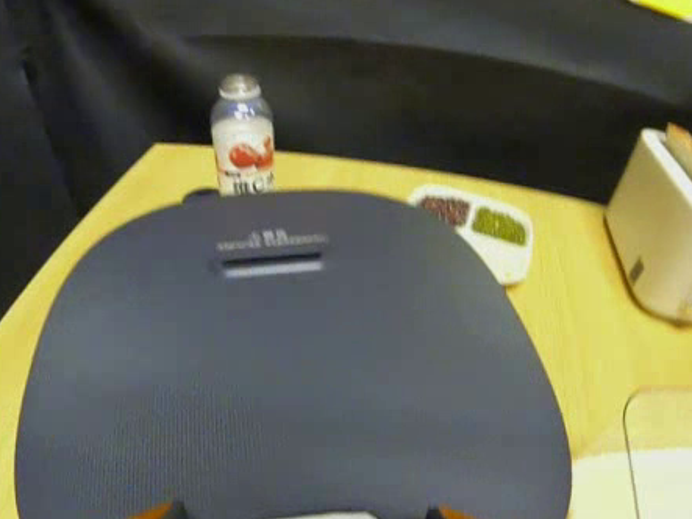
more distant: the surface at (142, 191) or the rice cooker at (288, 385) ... surface at (142, 191)
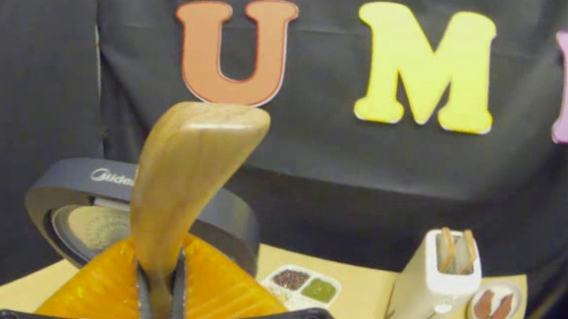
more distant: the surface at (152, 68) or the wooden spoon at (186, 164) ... surface at (152, 68)
